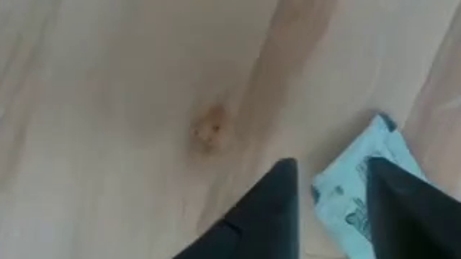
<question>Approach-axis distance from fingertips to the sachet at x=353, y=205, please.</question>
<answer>0.5 in</answer>
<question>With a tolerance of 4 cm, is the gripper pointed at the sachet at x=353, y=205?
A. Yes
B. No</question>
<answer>A</answer>
